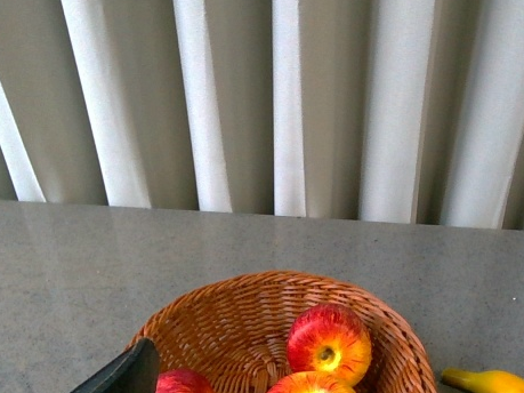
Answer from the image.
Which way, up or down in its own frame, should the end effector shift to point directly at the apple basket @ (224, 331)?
down
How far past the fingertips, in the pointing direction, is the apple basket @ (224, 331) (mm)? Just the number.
258
